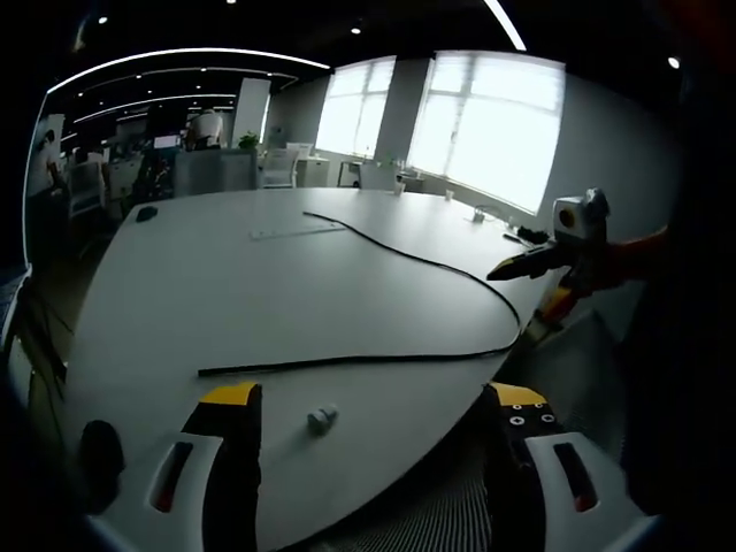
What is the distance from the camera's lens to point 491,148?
7.377 ft

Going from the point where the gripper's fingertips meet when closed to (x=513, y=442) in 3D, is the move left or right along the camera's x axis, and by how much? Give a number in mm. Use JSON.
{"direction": "right", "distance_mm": 43}

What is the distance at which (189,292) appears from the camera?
33.7 centimetres

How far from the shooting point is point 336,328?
0.359 metres

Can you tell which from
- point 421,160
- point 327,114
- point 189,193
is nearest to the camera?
point 189,193

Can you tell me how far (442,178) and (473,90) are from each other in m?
1.304

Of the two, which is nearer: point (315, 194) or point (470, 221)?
point (315, 194)

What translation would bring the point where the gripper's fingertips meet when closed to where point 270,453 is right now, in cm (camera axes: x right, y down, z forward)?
(-10.1, 10.9, 5.9)

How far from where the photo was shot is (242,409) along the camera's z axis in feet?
0.250

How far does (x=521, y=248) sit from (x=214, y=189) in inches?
61.74

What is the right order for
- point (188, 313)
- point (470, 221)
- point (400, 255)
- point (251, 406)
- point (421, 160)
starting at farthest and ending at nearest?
1. point (421, 160)
2. point (470, 221)
3. point (400, 255)
4. point (188, 313)
5. point (251, 406)

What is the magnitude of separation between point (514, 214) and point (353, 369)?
2.557 m

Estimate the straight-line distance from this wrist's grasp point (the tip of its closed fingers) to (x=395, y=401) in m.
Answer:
0.175

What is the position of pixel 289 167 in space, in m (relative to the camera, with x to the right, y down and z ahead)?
(-1.139, -1.539, 2.969)

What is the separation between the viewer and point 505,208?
2.262m

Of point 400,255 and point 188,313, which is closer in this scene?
point 188,313

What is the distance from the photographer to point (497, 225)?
1.511 m

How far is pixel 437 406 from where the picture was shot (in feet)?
0.873

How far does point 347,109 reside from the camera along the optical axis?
12.616 feet

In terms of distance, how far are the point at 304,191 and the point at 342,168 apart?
9.039 ft

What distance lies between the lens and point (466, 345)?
380 millimetres

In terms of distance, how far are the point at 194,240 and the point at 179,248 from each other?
2.26 inches

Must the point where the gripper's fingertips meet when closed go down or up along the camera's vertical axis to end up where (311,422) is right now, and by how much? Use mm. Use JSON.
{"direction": "down", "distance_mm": 92}

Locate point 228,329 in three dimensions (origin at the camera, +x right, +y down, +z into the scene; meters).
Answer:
(-0.205, 0.072, 0.300)

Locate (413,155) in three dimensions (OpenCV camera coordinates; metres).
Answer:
(0.589, -1.752, 3.116)

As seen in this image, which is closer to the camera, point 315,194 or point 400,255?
point 400,255

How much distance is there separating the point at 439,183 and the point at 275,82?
586.5cm
